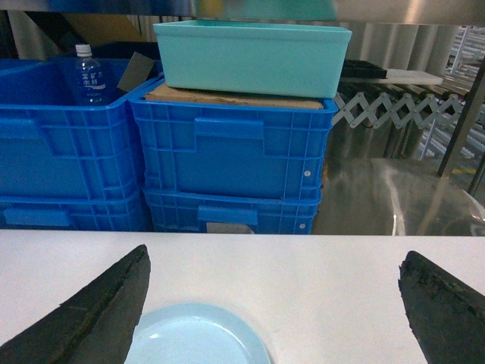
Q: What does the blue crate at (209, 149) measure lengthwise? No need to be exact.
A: About 29 cm
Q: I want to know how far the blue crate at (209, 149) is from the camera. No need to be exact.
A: About 48 cm
